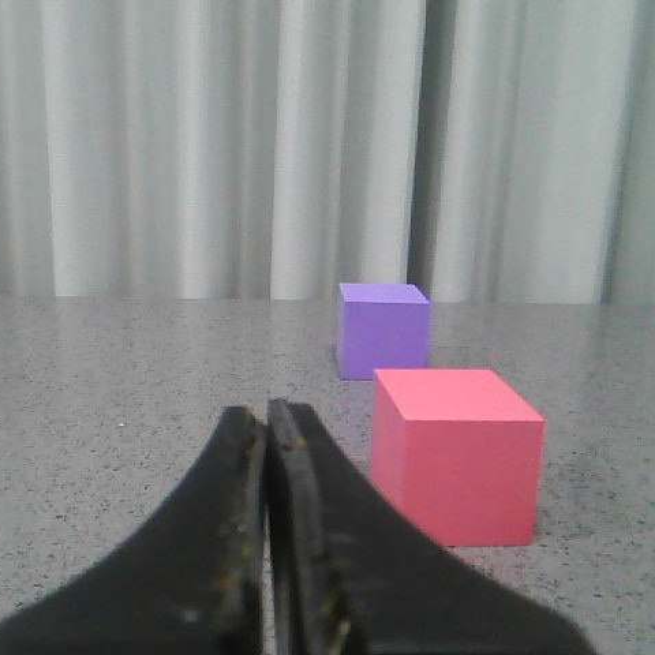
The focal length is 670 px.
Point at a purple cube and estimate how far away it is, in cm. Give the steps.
Pixel: (382, 317)
Edge pixels: (339, 330), (427, 332)
Apparent size = sqrt((427 - 339)^2 + (332 - 330)^2) = 88 px
Real size ≈ 6.4 cm
Distance = focal length * real size / apparent size = 670 * 6.4 / 88 = 48.7 cm
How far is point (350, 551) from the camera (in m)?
0.071
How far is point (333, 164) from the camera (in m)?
0.715
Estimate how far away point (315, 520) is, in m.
0.078
